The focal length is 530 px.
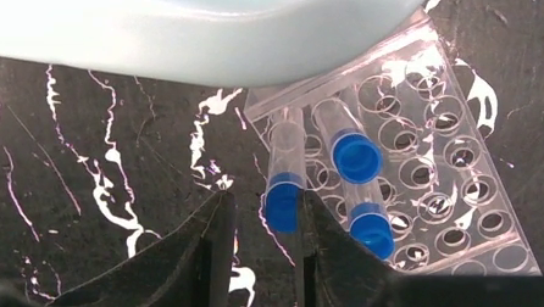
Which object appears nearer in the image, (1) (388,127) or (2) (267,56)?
(2) (267,56)

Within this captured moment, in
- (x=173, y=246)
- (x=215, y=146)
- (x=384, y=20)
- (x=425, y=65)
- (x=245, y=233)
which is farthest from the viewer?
(x=245, y=233)

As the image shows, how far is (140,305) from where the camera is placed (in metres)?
0.069

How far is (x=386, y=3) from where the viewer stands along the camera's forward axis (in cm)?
6.8

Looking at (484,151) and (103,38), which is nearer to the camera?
(103,38)

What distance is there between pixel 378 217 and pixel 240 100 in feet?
0.315

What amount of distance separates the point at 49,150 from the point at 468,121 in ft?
0.631

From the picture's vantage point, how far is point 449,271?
0.860 ft

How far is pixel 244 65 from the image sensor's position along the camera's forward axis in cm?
7.3

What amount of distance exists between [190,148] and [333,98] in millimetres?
70

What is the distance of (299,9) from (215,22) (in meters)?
0.011

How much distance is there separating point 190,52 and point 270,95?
0.510 ft

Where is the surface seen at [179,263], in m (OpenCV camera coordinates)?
(-0.016, 0.019, 0.092)

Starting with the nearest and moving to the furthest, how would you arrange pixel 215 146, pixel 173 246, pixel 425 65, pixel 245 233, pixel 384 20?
pixel 384 20 < pixel 173 246 < pixel 425 65 < pixel 215 146 < pixel 245 233

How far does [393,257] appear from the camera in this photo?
0.266 metres

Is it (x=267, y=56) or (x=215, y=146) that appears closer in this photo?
(x=267, y=56)

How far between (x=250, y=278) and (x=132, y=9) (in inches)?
8.86

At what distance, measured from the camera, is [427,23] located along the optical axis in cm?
21.2

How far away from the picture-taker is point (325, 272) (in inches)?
3.38

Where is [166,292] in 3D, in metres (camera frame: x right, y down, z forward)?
(-0.015, 0.020, 0.077)

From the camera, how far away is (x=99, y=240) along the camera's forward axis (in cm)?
27.3

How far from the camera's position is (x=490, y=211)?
9.76 inches

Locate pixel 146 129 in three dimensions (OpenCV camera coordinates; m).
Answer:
(-0.057, -0.011, 0.242)
